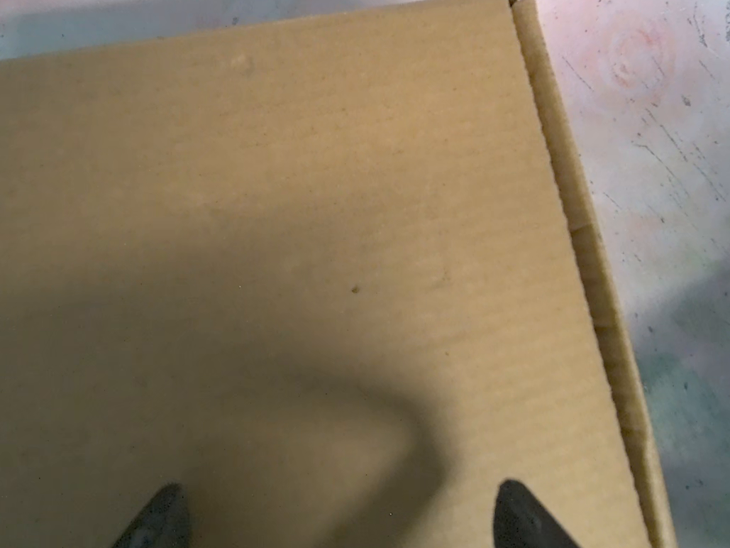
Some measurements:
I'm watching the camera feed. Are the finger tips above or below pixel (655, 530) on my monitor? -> Above
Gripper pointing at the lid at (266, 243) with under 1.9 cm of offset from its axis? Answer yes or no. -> No
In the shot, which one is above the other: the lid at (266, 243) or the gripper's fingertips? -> The lid at (266, 243)
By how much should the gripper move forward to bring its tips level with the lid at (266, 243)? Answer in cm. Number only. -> 3
